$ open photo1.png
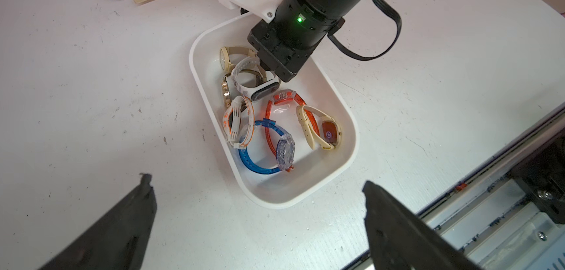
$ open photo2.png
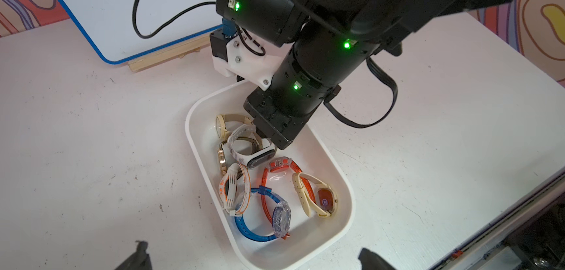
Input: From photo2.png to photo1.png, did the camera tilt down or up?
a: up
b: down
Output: b
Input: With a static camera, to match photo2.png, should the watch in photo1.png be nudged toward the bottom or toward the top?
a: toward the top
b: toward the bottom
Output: b
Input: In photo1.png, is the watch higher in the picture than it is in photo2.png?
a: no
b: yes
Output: b
